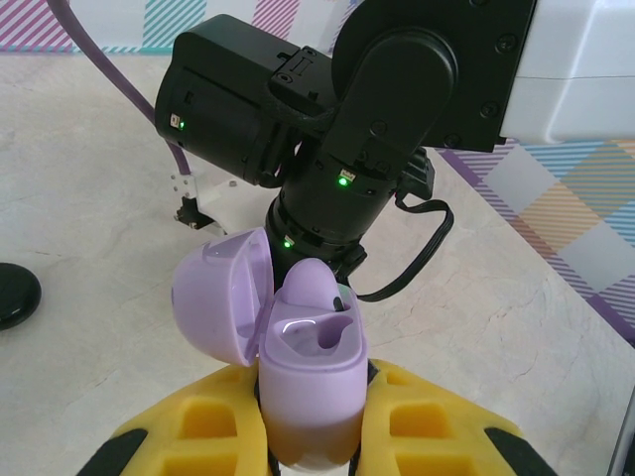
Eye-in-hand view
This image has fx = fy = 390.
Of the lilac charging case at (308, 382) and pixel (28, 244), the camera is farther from pixel (28, 244).
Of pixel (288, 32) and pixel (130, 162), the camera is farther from pixel (288, 32).
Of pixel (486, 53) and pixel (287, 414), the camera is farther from pixel (486, 53).
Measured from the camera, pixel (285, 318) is 7.6 cm away.
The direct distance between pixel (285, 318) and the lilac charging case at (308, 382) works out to 1.7 cm.
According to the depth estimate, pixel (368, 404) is 6.8 cm from the camera.
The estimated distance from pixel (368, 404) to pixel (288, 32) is 73.5 cm.
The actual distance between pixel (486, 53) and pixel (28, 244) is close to 33.6 cm.
